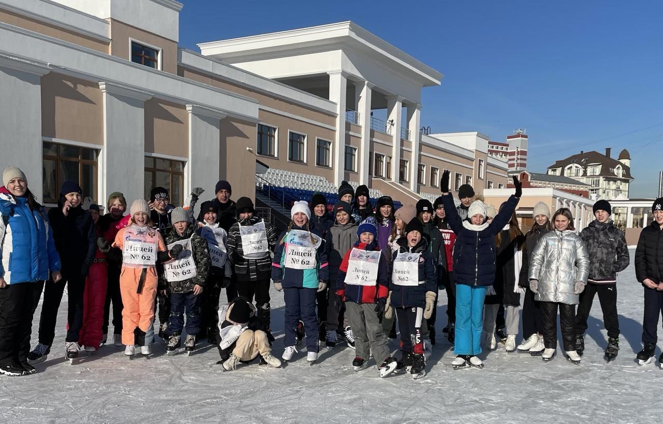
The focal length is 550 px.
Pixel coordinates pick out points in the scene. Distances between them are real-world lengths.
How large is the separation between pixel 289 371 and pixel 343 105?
89.2 ft

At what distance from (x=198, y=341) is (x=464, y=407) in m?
3.47

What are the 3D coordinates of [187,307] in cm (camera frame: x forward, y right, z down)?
(623, -162, 107)

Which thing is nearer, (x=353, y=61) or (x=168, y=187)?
(x=168, y=187)

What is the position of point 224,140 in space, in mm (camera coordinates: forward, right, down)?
(20230, -3955, -2668)

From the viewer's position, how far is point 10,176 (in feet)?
17.0

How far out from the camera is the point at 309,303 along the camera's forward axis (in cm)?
605

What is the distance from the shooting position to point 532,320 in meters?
6.83

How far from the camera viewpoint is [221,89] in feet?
66.4

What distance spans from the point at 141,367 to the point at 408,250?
9.90 feet

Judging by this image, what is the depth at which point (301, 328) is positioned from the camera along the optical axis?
7.12 m

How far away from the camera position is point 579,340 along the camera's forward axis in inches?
251

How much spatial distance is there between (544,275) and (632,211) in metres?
70.9

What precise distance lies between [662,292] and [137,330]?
19.1 ft

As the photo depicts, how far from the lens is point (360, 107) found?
33.5 m

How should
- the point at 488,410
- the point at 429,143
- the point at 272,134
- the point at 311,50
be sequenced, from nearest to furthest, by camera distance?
the point at 488,410
the point at 272,134
the point at 311,50
the point at 429,143

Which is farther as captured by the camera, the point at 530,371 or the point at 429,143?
the point at 429,143

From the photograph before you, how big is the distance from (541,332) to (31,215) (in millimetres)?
5789

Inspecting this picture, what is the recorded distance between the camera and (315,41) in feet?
101

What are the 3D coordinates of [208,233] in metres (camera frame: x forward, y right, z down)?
(6.40, -1.43, 0.25)

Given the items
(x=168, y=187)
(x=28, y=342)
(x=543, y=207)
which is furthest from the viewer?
(x=168, y=187)

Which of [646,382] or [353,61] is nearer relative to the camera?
[646,382]

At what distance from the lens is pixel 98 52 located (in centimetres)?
1549
